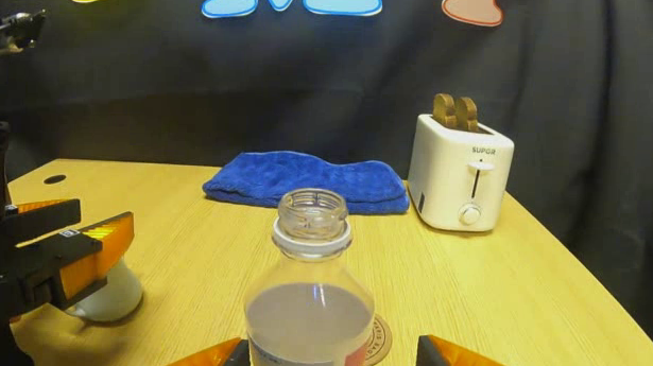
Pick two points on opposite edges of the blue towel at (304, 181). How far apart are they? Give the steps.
Physical size ≈ 31.1 cm
Opposite edges: (215, 174), (405, 189)
Apparent size = sqrt((405 - 215)^2 + (189 - 174)^2) = 191 px
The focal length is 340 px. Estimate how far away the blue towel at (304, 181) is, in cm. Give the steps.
Depth = focal length * physical size / apparent size = 340 * 31.1 / 191 = 55.4 cm
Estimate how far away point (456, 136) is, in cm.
41.3
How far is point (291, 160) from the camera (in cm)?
60.1
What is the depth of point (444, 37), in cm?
53.5
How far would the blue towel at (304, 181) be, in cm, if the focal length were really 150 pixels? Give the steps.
Depth = focal length * physical size / apparent size = 150 * 31.1 / 191 = 24.4 cm
